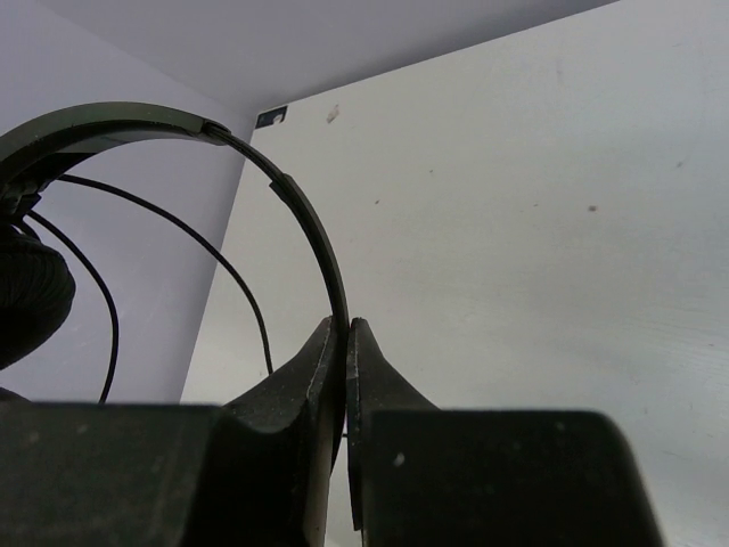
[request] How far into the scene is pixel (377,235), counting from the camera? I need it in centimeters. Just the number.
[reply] 60.1
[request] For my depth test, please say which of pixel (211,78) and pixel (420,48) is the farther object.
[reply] pixel (211,78)
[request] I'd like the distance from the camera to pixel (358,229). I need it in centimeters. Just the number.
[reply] 63.0
